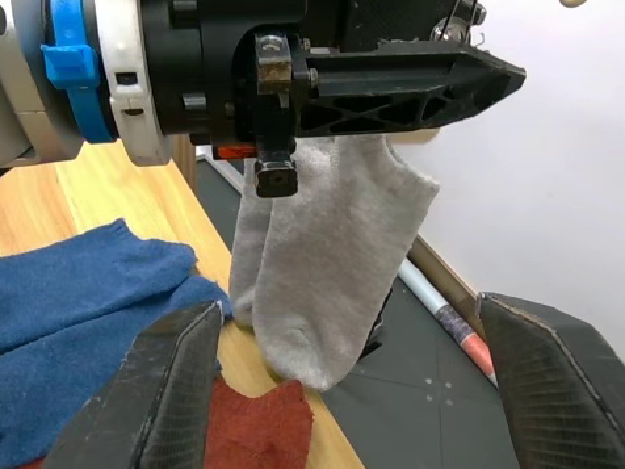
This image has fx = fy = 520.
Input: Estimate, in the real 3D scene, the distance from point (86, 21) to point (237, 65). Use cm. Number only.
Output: 4.1
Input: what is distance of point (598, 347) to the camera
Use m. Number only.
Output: 0.074
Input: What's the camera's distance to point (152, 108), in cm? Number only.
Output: 14.8
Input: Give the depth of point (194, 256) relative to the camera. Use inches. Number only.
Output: 15.1
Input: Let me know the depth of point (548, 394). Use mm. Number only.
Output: 75
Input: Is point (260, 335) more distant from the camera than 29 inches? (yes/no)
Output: No.
